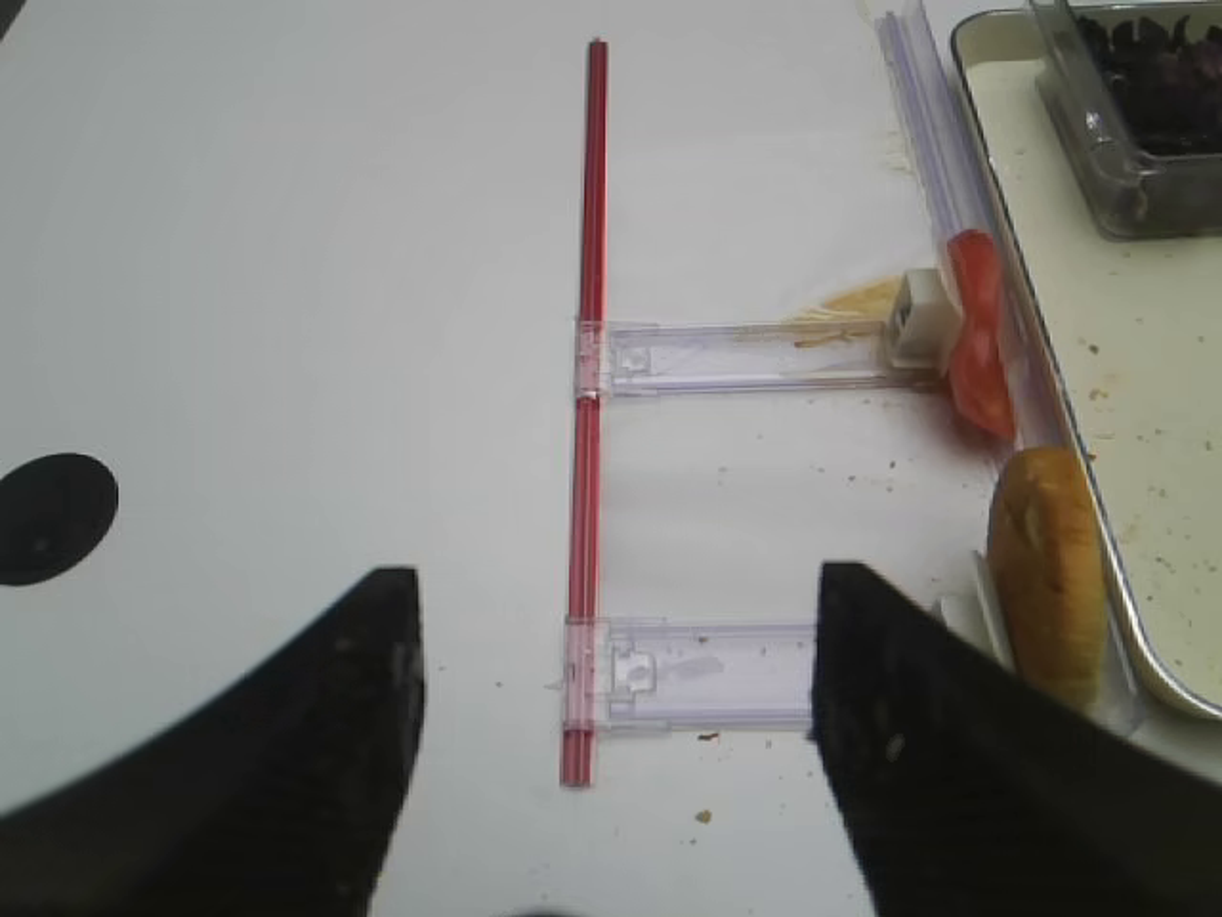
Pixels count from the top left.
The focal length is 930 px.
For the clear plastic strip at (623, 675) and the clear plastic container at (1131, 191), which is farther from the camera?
The clear plastic container
